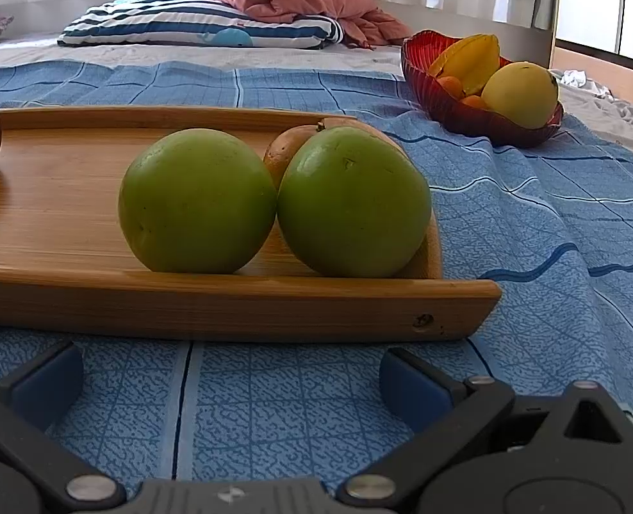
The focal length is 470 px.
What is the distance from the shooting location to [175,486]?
0.056 m

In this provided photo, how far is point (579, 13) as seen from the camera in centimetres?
133.8

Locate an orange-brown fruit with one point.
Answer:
(287,152)

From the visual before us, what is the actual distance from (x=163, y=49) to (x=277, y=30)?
0.276m

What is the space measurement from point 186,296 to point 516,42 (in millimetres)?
1966

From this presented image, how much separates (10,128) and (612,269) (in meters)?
0.465

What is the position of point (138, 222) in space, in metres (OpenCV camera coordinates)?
(-0.064, -0.012, 0.164)

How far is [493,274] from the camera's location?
0.225m

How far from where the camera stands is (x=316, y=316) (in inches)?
6.60

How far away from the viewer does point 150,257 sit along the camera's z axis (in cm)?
16.7

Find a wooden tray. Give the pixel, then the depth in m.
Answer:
(123, 289), 0.151 m

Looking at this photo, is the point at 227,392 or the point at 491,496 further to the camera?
the point at 227,392

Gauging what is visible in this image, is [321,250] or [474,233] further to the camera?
[474,233]

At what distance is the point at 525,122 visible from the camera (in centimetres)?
47.8

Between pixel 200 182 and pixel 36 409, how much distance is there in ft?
0.311

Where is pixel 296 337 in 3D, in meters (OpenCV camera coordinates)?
(-0.007, 0.029, 0.171)

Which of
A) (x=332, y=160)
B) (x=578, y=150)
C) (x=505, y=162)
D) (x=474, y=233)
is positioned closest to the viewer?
(x=332, y=160)

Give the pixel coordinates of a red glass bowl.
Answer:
(425, 75)

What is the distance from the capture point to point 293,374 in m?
0.160

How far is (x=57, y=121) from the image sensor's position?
0.343 m
